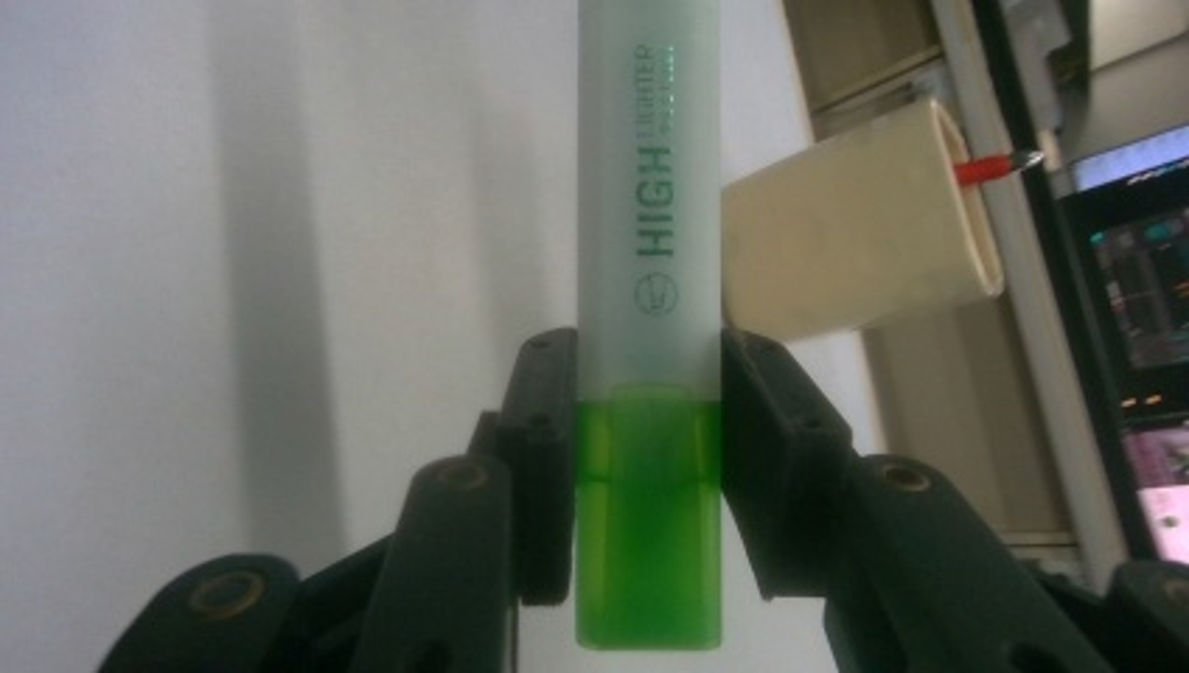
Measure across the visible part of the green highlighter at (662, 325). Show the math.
Actual size ≈ 1.9 cm
Edges: (579, 325), (719, 325)
Size in pixels = 719 - 579 = 140 px
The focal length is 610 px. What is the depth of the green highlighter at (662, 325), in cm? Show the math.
Depth = focal length * actual size / size in pixels = 610 * 1.9 / 140 = 8.3 cm
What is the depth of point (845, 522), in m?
0.066
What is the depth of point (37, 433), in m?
0.103
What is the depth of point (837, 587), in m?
0.068
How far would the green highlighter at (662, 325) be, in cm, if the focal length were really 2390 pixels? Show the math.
Depth = focal length * actual size / size in pixels = 2390 * 1.9 / 140 = 32.4 cm
